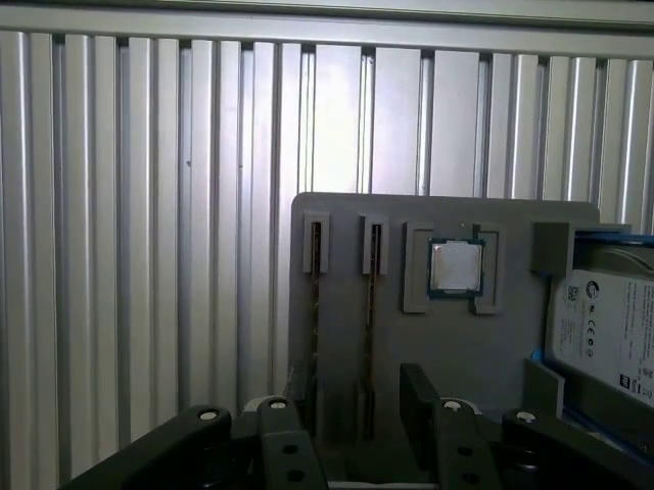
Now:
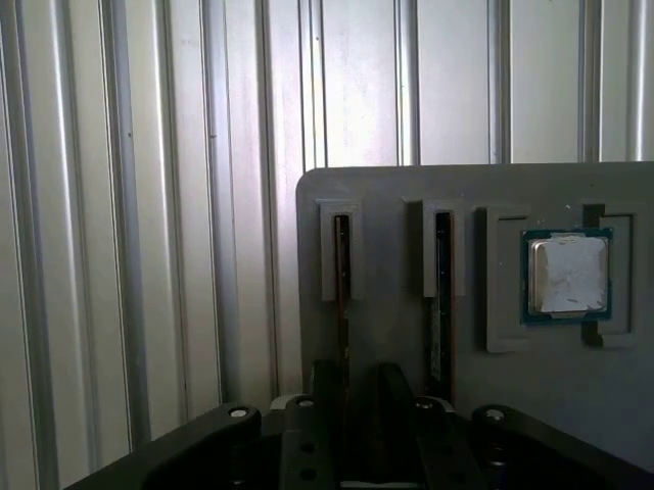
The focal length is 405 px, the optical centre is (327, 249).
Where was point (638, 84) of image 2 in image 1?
[513, 148]
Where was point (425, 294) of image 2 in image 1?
[363, 272]
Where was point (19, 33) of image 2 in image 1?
[126, 97]
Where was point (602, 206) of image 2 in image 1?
[479, 226]
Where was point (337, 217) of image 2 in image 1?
[314, 223]
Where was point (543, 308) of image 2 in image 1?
[438, 286]
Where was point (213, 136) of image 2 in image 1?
[241, 166]
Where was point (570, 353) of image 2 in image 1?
[459, 317]
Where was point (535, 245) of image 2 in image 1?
[436, 247]
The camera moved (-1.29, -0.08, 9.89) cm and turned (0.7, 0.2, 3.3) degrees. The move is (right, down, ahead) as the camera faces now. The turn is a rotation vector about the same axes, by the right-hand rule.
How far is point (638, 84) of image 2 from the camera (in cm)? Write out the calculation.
In image 1: (513, 148)
Lens distortion: small
Without the rotation = (513, 148) rotated by (-0.7, -0.2, -3.3) degrees = (505, 143)
Disparity in x = 505 - 638 = -133 px
Pixels from centre = 505 - 327 = 178 px
Depth = (focal length * move right - pixels from centre * move ahead) / disparity = (405 * (-1.29) - 178 * 9.89) / (-133) = (-522.45 - 1760.42) / (-133) = -2282.87 / (-133) = 17.2 cm
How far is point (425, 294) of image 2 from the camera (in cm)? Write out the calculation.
In image 1: (363, 272)
Lens distortion: small
Without the rotation = (363, 272) rotated by (-0.7, -0.2, -3.3) degrees = (363, 275)
Disparity in x = 363 - 425 = -62 px
Pixels from centre = 363 - 327 = 36 px
Depth = (focal length * move right - pixels from centre * move ahead) / disparity = (405 * (-1.29) - 36 * 9.89) / (-62) = (-522.45 - 356.04) / (-62) = -878.49 / (-62) = 14.2 cm
